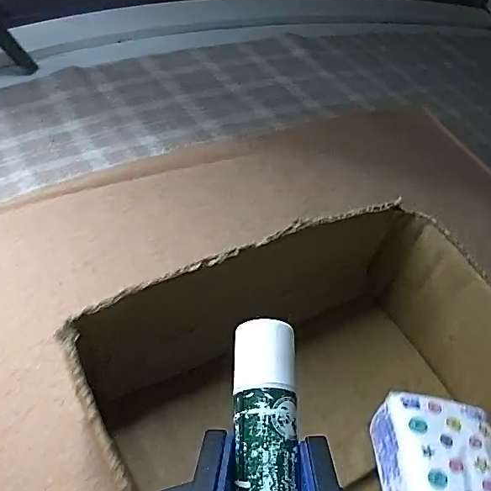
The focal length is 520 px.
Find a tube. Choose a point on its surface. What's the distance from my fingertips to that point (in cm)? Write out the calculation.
Where the fingertips would meet: pixel (264, 447), depth ≈ 13.1 cm
Tube: pixel (263, 462), depth ≈ 11.2 cm
Ahead = object depth - fingertip depth = 11.2 - 13.1 = -1.9 cm
Right of the fingertips ≈ 0.0 cm
Down from the fingertips ≈ -0.1 cm
Straight-line distance = √(ahead² + right² + down²) = √((-1.9)² + 0.0² + (-0.1)²) = 1.9 cm
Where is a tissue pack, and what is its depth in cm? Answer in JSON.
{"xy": [448, 479], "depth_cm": 17.6}
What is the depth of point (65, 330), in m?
0.159
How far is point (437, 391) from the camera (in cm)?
24.5
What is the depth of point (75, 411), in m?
0.212
